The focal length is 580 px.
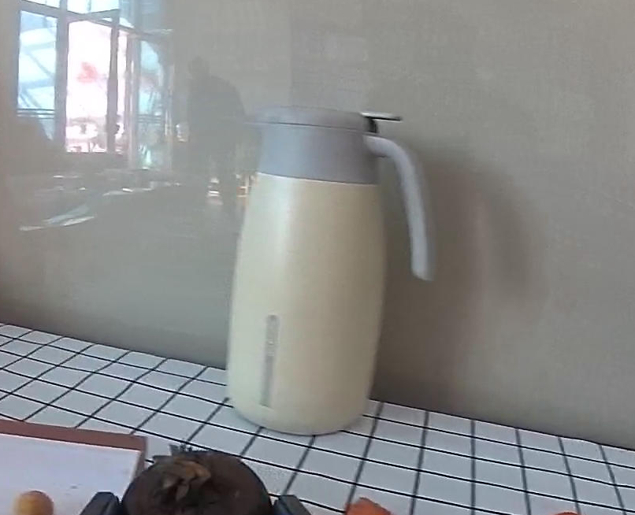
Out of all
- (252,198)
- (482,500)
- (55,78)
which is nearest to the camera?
(482,500)

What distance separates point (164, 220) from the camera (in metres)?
0.66

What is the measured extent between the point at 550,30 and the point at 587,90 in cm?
6.9

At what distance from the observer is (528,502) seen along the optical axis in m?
0.43

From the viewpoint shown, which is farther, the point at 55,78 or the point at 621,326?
the point at 55,78

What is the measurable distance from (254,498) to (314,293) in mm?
356

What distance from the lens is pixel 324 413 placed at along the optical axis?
499mm

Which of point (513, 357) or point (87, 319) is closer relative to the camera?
point (513, 357)

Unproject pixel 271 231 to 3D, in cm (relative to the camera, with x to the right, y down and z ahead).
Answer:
(-3.8, -2.2, 48.7)

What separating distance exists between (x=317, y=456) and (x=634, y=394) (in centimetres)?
36.4

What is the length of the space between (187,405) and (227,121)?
0.30m

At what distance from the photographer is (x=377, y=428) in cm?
53.3

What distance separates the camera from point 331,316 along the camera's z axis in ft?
1.59

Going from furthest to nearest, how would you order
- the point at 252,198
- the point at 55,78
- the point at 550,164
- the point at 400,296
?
1. the point at 55,78
2. the point at 400,296
3. the point at 550,164
4. the point at 252,198

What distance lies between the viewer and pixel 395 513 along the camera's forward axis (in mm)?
404

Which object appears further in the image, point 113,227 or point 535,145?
point 113,227

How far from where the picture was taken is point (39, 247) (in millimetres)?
705

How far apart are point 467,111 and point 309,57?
169mm

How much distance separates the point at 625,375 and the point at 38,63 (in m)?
0.78

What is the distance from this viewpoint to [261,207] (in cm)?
49.6

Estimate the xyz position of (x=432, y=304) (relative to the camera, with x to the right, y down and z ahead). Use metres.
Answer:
(0.120, 0.045, 0.605)

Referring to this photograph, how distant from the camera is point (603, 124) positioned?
53.9 cm

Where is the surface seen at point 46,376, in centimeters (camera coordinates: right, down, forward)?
(-27.9, 11.9, 55.3)
